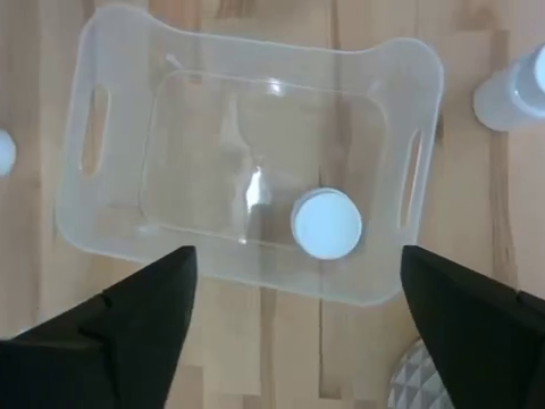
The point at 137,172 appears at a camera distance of 28.4 cm.
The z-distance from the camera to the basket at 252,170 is 27.4 cm.
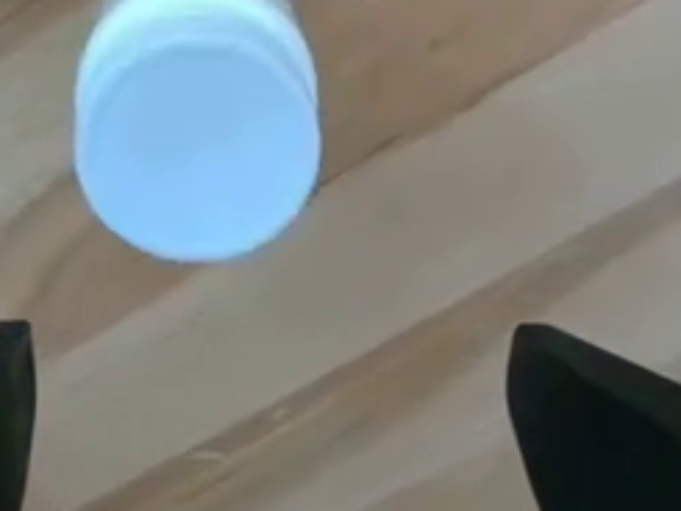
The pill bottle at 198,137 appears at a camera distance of 12.8 cm.
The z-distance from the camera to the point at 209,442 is 25.1 cm.
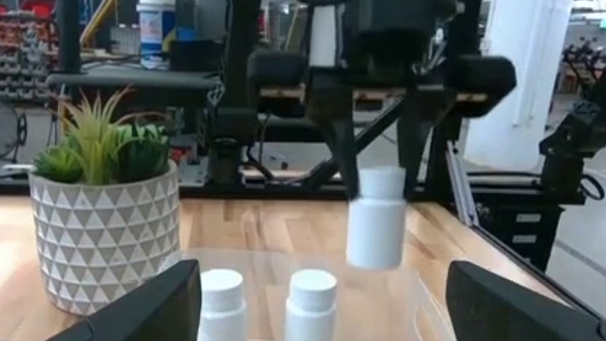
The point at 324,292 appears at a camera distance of 36.8 cm.
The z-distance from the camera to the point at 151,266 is 43.7 cm.
